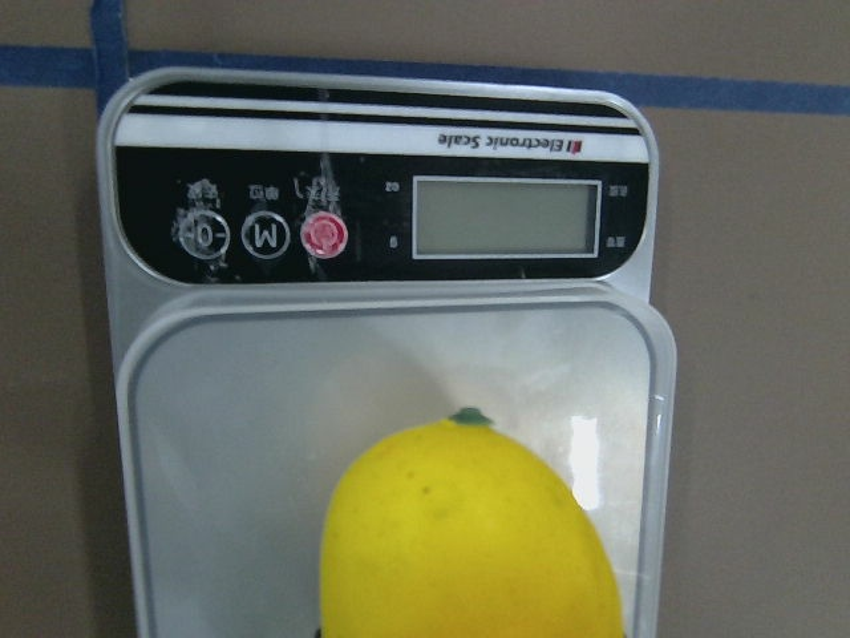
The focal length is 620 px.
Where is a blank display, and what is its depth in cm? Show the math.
Location: (505, 219)
Opposite edges: (413, 217), (598, 217)
Apparent size = 598 − 413 = 185 px
Actual size ≈ 5.6 cm
Distance from the camera = focal length × actual size / apparent size = 620 × 5.6 / 185 = 18.8 cm
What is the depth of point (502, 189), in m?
0.176
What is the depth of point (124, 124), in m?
0.151
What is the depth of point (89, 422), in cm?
17.4
